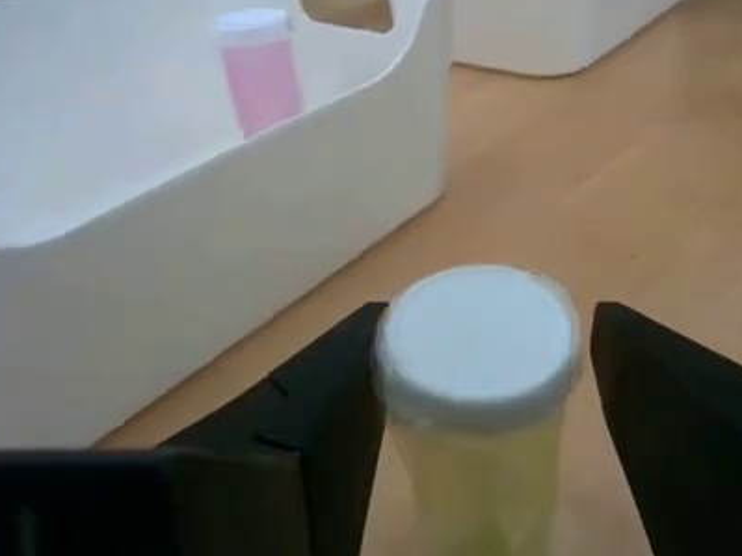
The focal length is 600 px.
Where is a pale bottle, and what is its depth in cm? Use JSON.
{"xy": [477, 378], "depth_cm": 7.6}
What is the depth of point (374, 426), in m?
0.093
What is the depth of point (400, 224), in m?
0.209
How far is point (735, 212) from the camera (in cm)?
19.8
